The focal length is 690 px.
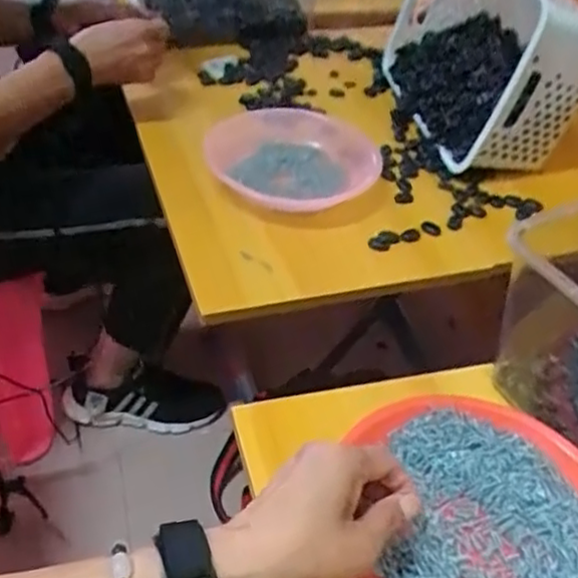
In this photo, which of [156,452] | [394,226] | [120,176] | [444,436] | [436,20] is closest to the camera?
[444,436]

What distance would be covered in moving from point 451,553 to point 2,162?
0.594 metres

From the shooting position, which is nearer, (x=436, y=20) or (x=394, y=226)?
(x=394, y=226)

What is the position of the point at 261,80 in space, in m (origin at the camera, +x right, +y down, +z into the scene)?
(-0.039, -0.295, 0.971)

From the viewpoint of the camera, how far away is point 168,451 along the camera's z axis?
107.4cm

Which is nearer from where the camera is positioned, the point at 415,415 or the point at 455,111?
the point at 415,415

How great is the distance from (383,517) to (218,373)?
0.721 meters

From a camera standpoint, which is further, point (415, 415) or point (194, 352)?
point (194, 352)

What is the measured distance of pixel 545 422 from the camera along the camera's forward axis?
527 mm

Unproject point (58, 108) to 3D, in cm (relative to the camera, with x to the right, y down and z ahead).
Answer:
(-25.4, -19.9, 74.7)

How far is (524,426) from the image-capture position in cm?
51.8

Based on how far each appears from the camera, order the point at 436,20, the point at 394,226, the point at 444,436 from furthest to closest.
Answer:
the point at 436,20
the point at 394,226
the point at 444,436

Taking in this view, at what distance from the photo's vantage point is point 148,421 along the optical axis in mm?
1098

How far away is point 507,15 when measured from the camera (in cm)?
89.3

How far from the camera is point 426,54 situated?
0.916 metres

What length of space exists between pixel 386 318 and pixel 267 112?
0.586 meters

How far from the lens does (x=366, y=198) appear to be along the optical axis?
2.476 feet

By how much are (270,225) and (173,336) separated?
0.419 meters

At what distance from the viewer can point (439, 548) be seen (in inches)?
17.64

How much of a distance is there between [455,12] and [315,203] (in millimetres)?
406

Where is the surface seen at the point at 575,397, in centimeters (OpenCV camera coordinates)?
(22.1, 8.4, 54.6)

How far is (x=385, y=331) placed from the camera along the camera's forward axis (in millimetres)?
1342

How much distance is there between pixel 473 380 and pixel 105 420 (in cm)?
68.1
